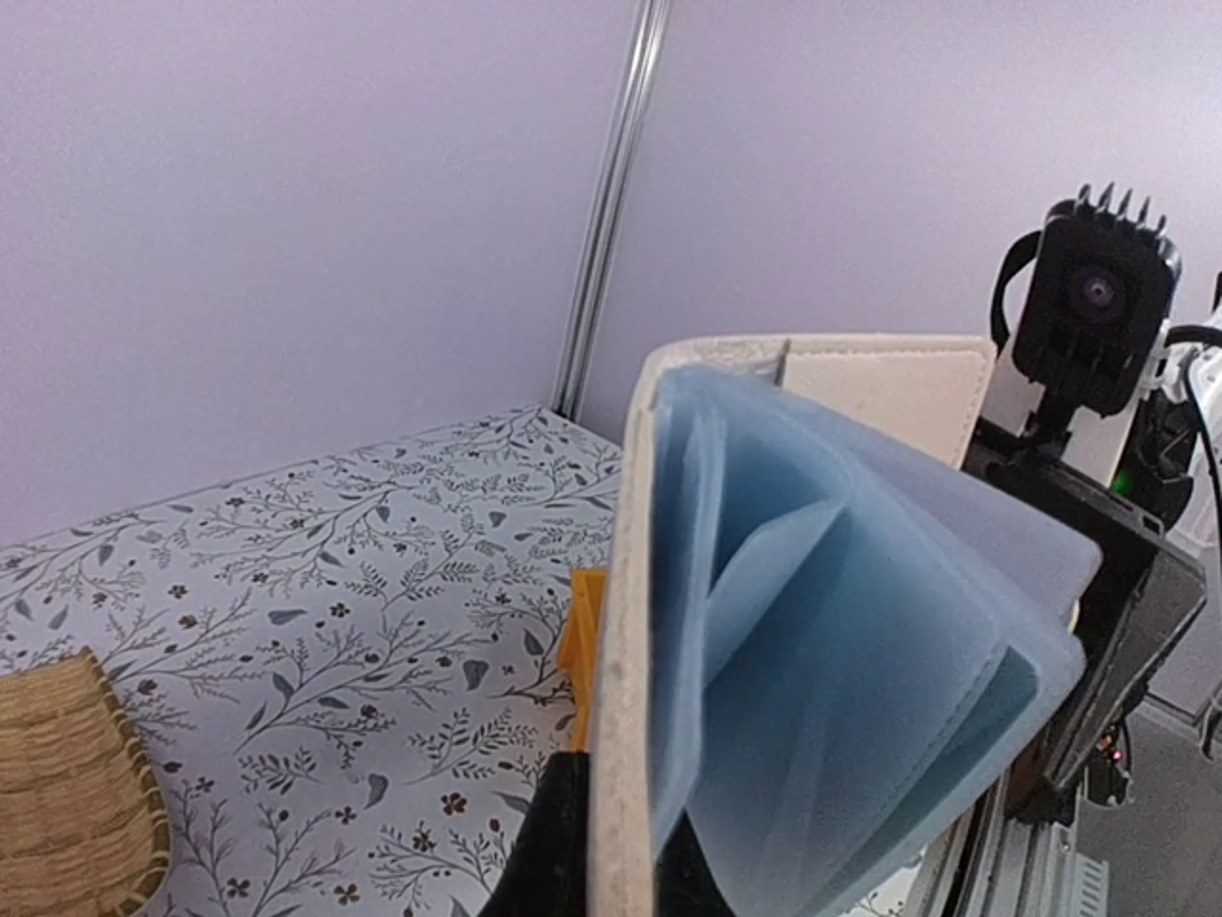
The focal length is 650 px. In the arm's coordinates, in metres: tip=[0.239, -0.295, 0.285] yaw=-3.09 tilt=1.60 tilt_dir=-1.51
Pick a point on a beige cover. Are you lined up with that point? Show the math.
Beige cover: at (913, 386)
Spot straight below the gripper: (607, 778)
Offset right in the picture ≈ 0.044 m
Offset up in the picture ≈ 0.046 m
Picture right, in the arm's axes = (cos(yaw), sin(yaw)) = (cos(-3.09), sin(-3.09)) = (-0.999, -0.052)
Picture up, in the arm's axes = (-sin(yaw), cos(yaw)) = (0.052, -0.999)
Move = offset right × picture right + offset up × picture up = 0.044 × (-0.999, -0.052) + 0.046 × (0.052, -0.999) = (-0.042, -0.048) m
New position = tip + move = (0.239, -0.295) + (-0.042, -0.048) = (0.197, -0.343) m
Length of the move = √((-0.042)² + (-0.048)²) = 0.064 m
Lined up (within 0.02 m)? 0.064 ≥ 0.02, so no
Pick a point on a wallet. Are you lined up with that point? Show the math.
Wallet: at (837, 644)
Spot straight below the gripper: (607, 778)
Offset right in the picture ≈ 0.025 m
Offset up in the picture ≈ 0.002 m
Picture right, in the arm's axes = (cos(yaw), sin(yaw)) = (cos(-3.09), sin(-3.09)) = (-0.999, -0.052)
Picture up, in the arm's axes = (-sin(yaw), cos(yaw)) = (0.052, -0.999)
Move = offset right × picture right + offset up × picture up = 0.025 × (-0.999, -0.052) + 0.002 × (0.052, -0.999) = (-0.025, -0.003) m
New position = tip + move = (0.239, -0.295) + (-0.025, -0.003) = (0.214, -0.298) m
Length of the move = √((-0.025)² + (-0.003)²) = 0.025 m
Lined up (within 0.02 m)? 0.025 ≥ 0.02, so no
